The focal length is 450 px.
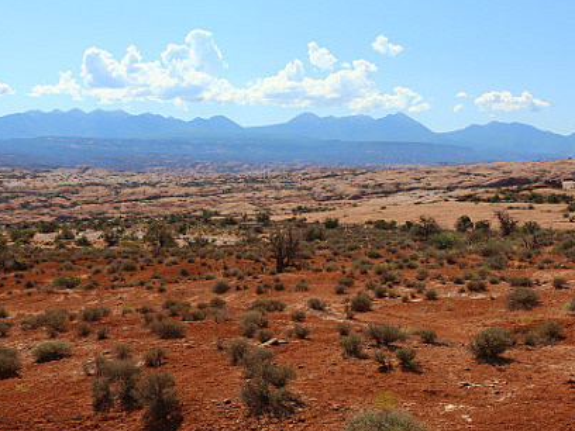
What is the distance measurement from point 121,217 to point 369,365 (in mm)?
64721

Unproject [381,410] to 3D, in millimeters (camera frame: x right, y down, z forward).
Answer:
(1655, 3463, 7784)

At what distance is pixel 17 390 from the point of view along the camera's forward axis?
31.6 feet

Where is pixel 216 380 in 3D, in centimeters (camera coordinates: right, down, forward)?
(-156, 364, 965)

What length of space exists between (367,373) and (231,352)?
334cm

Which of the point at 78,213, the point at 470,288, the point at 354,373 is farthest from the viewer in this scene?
the point at 78,213

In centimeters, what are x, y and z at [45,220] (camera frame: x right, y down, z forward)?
(-3840, 91, 7125)

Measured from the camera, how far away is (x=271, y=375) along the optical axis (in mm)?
9086

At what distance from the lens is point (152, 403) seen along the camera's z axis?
27.3ft

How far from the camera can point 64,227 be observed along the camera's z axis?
4934 centimetres

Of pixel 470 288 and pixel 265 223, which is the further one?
pixel 265 223

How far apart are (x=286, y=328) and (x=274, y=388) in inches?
190

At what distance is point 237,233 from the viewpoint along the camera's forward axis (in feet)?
145

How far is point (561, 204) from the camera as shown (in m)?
50.2

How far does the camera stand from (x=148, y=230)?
4524 cm

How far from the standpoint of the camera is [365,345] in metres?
11.7

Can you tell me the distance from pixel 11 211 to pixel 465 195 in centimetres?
7513

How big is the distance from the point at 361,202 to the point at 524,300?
64390 millimetres

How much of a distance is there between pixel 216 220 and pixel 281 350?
46.1 metres

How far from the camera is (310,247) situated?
3271 centimetres

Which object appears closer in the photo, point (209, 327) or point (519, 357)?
point (519, 357)

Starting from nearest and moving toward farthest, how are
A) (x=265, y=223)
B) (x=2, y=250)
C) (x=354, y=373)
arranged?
(x=354, y=373)
(x=2, y=250)
(x=265, y=223)
